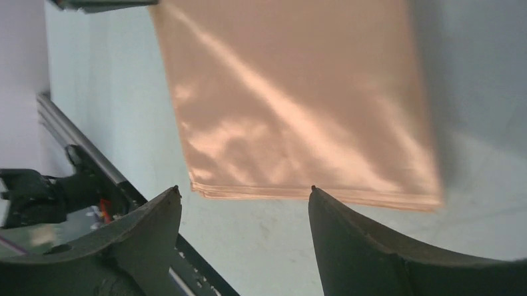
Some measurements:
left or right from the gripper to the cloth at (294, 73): Right.
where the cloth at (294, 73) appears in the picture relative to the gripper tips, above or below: Above.
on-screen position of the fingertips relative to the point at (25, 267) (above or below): Above.
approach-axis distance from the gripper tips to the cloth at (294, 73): 4 inches.
